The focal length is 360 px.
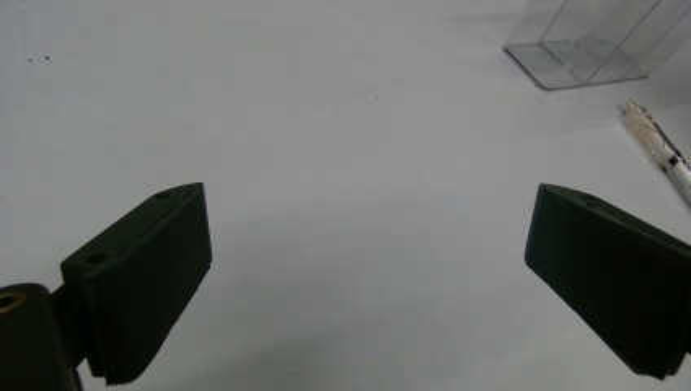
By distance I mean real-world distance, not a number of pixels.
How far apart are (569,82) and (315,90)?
204mm

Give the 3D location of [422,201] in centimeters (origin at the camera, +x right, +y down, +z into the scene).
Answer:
(4.1, 0.3, 18.9)

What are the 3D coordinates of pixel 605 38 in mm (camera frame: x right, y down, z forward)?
(181, -110, 245)

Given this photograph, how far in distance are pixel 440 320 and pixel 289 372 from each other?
0.221 ft

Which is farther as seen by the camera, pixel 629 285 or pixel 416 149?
pixel 416 149

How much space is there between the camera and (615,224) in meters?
0.07

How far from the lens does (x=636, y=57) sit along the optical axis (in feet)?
0.91

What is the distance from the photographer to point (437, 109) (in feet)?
0.77

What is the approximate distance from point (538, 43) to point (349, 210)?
214 mm

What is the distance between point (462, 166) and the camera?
208 millimetres

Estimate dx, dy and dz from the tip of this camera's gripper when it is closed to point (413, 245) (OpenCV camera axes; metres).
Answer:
(0.023, 0.022, 0.061)

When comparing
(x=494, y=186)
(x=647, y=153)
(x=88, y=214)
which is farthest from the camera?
(x=647, y=153)

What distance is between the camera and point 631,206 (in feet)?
0.70

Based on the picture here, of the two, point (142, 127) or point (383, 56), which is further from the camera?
point (383, 56)

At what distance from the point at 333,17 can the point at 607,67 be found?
0.22 metres

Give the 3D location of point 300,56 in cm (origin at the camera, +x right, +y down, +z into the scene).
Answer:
(-3.1, -9.6, 24.2)

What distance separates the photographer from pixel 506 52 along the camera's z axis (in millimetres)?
293

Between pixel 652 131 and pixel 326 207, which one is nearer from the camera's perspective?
pixel 326 207

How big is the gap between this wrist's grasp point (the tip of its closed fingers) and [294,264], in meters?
0.06

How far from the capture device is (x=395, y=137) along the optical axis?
0.21 m

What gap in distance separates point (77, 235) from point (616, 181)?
0.30 metres

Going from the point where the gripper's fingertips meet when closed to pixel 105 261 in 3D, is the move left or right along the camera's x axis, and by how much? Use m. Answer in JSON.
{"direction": "left", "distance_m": 0.051}

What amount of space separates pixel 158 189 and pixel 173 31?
0.13m

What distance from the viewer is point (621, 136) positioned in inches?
9.99

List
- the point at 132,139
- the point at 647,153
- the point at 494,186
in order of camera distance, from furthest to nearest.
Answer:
the point at 647,153 → the point at 494,186 → the point at 132,139

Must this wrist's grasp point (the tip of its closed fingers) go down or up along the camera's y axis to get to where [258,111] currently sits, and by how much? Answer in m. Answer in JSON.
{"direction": "up", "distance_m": 0.051}

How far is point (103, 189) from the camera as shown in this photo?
0.16 meters
